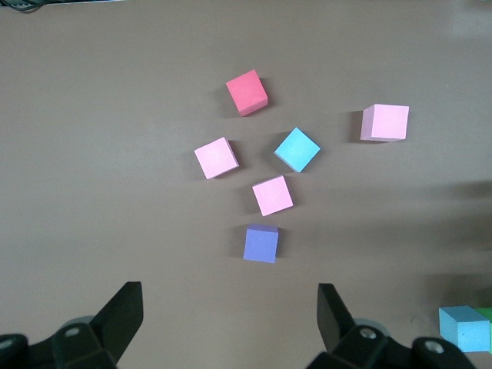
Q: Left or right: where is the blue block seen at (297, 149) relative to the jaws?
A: right
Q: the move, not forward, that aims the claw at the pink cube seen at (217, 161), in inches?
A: left: 1.9; up: 3.1
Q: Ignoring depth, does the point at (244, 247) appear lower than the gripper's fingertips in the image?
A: no
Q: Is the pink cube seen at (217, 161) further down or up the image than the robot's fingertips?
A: up
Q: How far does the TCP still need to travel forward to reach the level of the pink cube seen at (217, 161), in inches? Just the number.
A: 16.1
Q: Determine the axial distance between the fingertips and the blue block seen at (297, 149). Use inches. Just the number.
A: 15.8
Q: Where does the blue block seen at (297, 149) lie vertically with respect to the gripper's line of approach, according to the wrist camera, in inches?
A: up: 3.9
